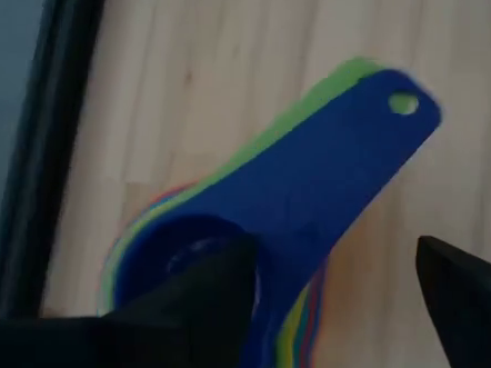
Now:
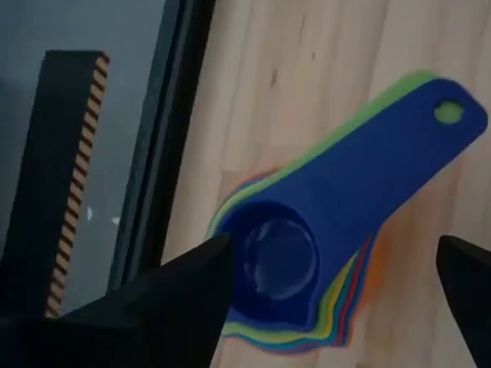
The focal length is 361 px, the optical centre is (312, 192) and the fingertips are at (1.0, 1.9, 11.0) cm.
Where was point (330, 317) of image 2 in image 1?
[290, 359]
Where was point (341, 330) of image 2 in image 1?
out of view
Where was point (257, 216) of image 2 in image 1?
[182, 234]
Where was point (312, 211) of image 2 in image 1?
[259, 222]
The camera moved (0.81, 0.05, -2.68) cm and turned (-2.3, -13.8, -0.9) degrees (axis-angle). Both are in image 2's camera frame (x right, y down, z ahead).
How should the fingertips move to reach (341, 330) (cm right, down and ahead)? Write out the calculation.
Same point in image 1: out of view, so can't triangulate
Depth by eye ~ 14.3 cm
Right of the camera = (x - centre x) * depth / focal length = (341 - 312) * 14.3 / 361 = 1.1 cm
Down from the camera = (y - centre y) * depth / focal length = (330 - 192) * 14.3 / 361 = 5.5 cm
From the fingertips = (right, down, depth) - fingertips = (1.1, 5.5, 14.3) - (1.0, 1.9, 11.0) = (0.1, 3.6, 3.3) cm
Between the fingers? no
